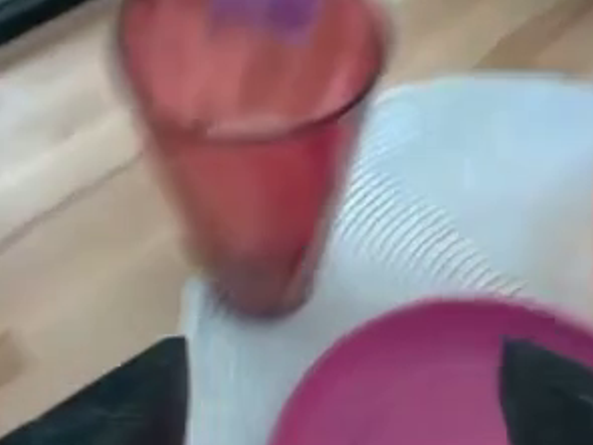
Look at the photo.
[request] Compute the depth of point 129,423 in camera coordinates. Reply in plain English.
[reply] Its depth is about 8 cm.
[request] How much is the distance from point 244,25 to point 471,125? Reply in plain English.
[reply] About 20 cm.
[request] Of point 244,25 and point 433,274, which sits deeper in the scene? Reply in plain English.
[reply] Point 433,274 is farther.
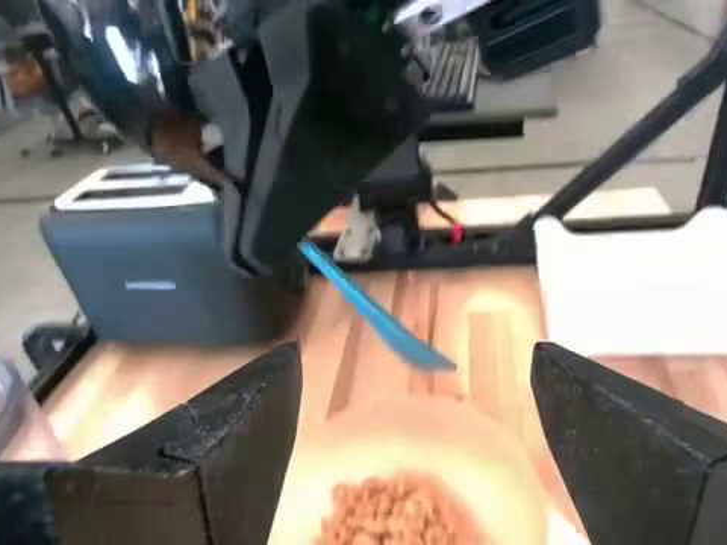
[request] Compute the depth of point 296,406 in camera coordinates. Reply in plain English.
[reply] Its depth is about 10 cm.
[request] How much is the distance from point 579,447 to point 632,149? Reply in plain English.
[reply] About 52 cm.
[request] Of point 514,432 and point 474,345, which sits deeper in the scene? Reply in plain English.
[reply] Point 474,345 is farther.
